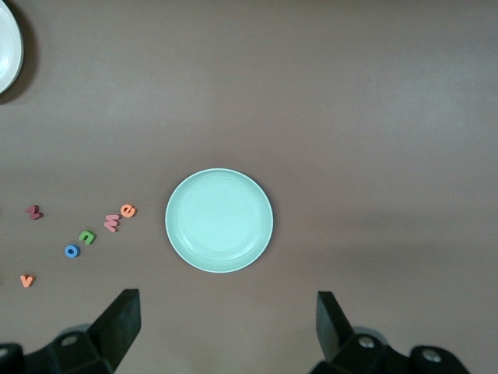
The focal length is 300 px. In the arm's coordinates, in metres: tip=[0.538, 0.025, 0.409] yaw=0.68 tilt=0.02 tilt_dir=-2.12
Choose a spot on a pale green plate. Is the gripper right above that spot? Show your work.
Pale green plate: at (219, 220)
Spot straight below the gripper: (247, 193)
Gap right in the image ≈ -0.054 m
Gap up in the image ≈ -0.052 m
Image right, in the arm's axes = (cos(yaw), sin(yaw)) = (cos(0.68), sin(0.68)) = (0.778, 0.629)
Image up, in the arm's axes = (-sin(yaw), cos(yaw)) = (-0.629, 0.778)
Move = gap right · image right + gap up · image up = -0.054 · (0.778, 0.629) + (-0.052) · (-0.629, 0.778) = (-0.009, -0.074) m
Goal = tip + move = (0.538, 0.025) + (-0.009, -0.074) = (0.529, -0.049) m
Length of the move = √((-0.009)² + (-0.074)²) = 0.075 m
Lined up (within 0.02 m)? 0.075 ≥ 0.02, so no
